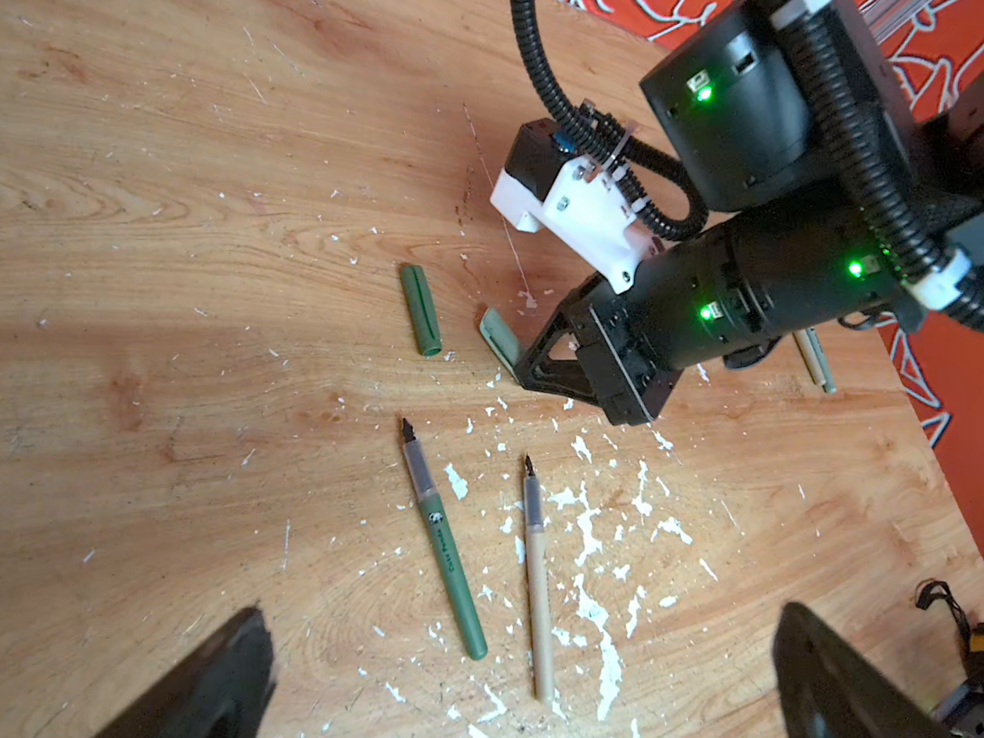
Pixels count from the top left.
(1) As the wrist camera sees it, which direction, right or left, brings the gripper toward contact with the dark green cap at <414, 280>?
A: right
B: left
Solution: B
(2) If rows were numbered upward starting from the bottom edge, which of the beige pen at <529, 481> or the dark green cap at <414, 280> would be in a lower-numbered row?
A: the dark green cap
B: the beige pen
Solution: B
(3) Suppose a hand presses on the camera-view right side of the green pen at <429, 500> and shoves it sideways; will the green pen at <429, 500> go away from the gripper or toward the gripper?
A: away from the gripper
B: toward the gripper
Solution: A
